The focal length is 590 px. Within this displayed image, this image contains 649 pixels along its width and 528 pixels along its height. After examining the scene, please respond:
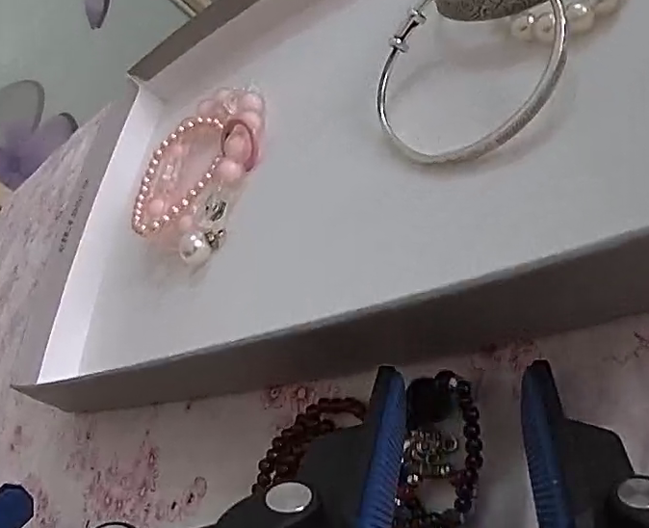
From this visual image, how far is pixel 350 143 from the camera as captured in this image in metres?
0.207

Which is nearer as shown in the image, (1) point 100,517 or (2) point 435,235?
(2) point 435,235

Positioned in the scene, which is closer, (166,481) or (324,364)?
(324,364)

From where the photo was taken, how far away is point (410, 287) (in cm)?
15.9

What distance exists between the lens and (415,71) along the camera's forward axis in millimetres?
200

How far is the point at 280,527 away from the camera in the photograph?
0.077 m

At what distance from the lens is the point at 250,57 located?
0.301 meters

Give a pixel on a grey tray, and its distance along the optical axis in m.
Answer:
[466, 303], 0.109 m

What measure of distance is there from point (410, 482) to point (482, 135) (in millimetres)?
98

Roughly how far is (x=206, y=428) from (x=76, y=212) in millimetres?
169

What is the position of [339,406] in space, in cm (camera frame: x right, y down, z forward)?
(0.3, 3.8, 15.5)

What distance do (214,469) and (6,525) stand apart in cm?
11.6

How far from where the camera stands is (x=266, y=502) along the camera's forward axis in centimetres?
8.3

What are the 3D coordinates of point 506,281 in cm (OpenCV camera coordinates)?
(3.2, 0.3, 10.0)

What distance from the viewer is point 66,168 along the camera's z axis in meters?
0.487

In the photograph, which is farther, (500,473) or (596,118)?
(596,118)

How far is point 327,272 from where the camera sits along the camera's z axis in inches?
7.27

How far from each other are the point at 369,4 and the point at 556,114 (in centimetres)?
12.9

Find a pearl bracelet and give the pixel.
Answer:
(583, 17)
